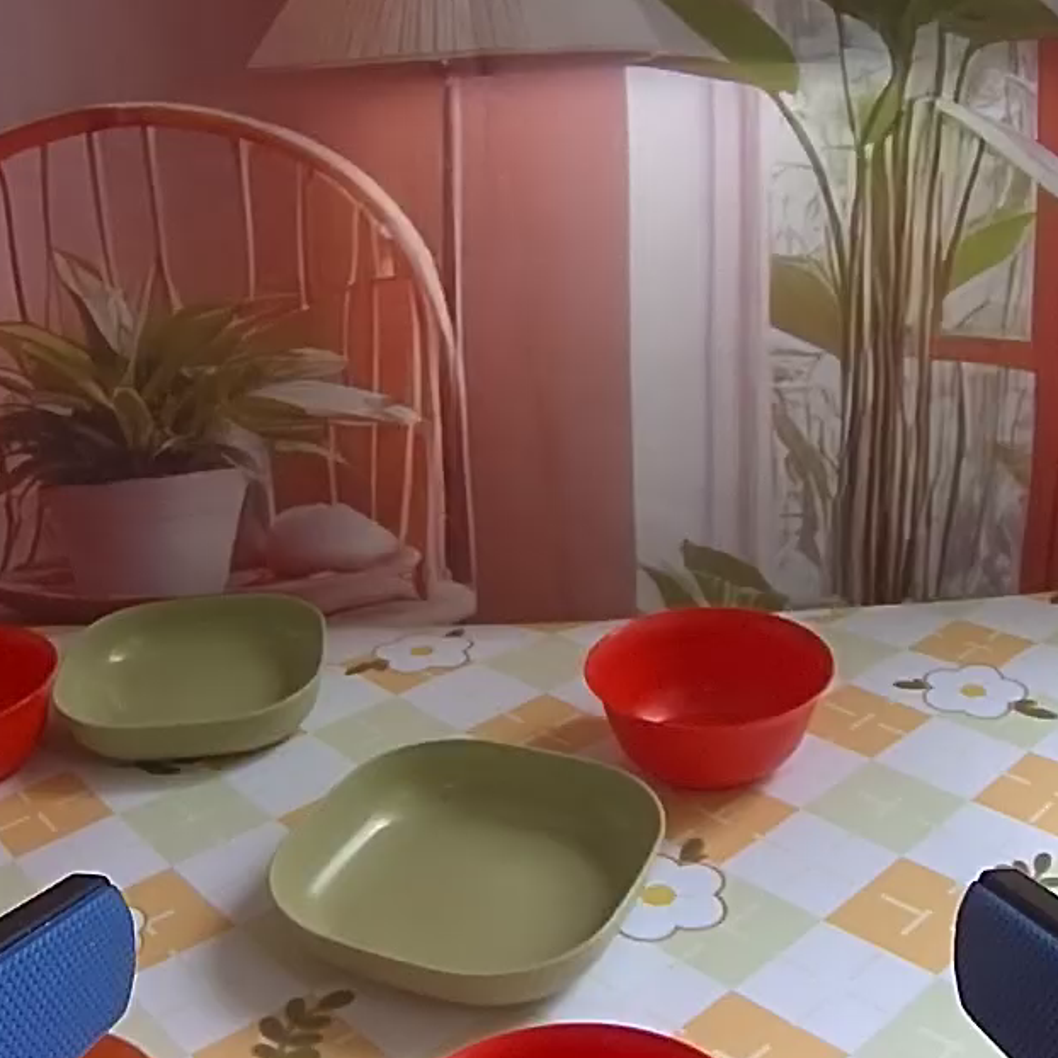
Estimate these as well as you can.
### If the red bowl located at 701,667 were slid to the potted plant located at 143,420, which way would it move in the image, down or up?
Up

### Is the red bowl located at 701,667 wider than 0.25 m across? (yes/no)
No

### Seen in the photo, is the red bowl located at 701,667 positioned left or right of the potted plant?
Right

